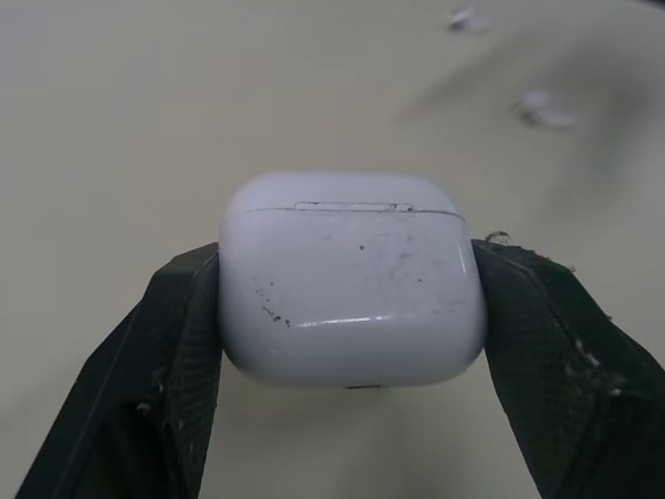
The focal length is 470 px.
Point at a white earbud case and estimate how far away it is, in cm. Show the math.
Position in the image: (352, 282)
Edges: (220, 279), (477, 279)
Size in pixels = 477 - 220 = 257 px
True size ≈ 4.7 cm
Distance from the camera = focal length * true size / size in pixels = 470 * 4.7 / 257 = 8.6 cm
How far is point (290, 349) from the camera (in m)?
0.078
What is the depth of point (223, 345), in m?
0.084
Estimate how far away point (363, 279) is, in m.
0.083
